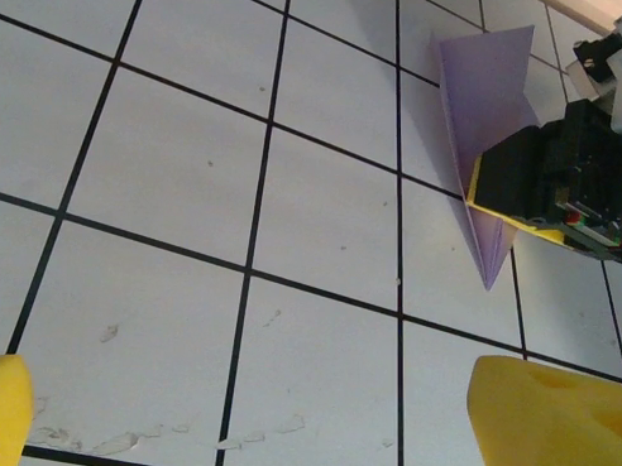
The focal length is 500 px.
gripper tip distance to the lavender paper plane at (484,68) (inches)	15.6
